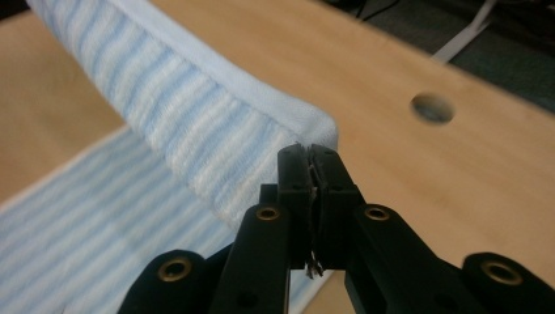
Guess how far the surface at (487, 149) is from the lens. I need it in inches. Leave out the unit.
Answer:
12
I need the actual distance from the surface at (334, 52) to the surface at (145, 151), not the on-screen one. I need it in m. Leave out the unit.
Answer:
0.28
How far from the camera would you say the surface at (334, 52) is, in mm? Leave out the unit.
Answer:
404
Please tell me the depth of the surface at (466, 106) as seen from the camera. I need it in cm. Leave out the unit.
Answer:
35
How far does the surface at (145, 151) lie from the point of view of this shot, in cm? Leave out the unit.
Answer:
31
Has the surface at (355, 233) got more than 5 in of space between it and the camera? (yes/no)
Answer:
No
